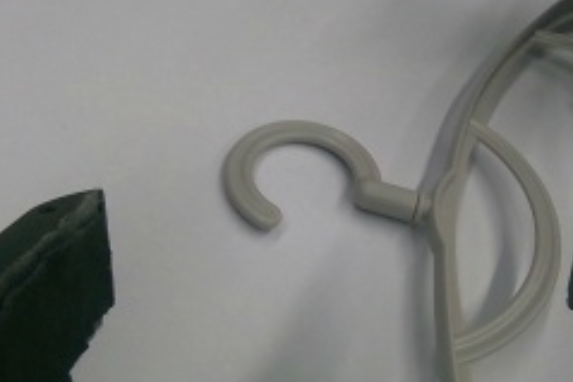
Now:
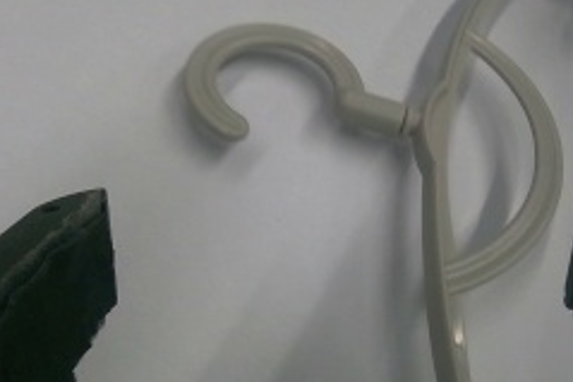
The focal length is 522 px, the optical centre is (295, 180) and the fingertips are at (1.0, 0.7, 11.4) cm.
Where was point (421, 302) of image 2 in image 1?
[434, 374]
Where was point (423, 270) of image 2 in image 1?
[435, 344]
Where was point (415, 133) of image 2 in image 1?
[427, 217]
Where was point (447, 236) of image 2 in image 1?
[456, 311]
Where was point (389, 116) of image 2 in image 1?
[403, 203]
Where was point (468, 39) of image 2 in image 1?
[472, 127]
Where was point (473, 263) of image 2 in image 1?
[480, 335]
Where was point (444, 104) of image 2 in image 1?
[452, 189]
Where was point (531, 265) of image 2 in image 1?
[532, 336]
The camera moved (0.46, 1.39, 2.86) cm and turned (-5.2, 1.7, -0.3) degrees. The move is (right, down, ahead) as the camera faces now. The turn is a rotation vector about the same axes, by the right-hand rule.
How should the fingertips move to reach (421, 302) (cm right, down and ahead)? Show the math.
Same point in image 1: (434, 374)
Lens distortion: small
Corrected for the turn = (434, 374) rotated by (5.2, -1.7, 0.3) degrees = (413, 321)
Shift in y = 321 - 302 = 19 px
Pixels from centre = 321 - 180 = 141 px
Depth = (focal length * move down - pixels from centre * move ahead) / shift = (522 * 1.39 - 141 * 2.86) / 19 = (725.58 - 403.26) / 19 = 322.32 / 19 = 17.0 cm
Right of the camera = (x - centre x) * depth / focal length = (421 - 295) * 17.0 / 522 = 4.1 cm
Down from the camera = (y - centre y) * depth / focal length = (302 - 180) * 17.0 / 522 = 4.0 cm
Offset = (right, down, depth) - fingertips = (4.1, 4.0, 17.0) - (1.0, 0.7, 11.4) = (3.1, 3.3, 5.6) cm
Would the fingertips close on that exact spot? no
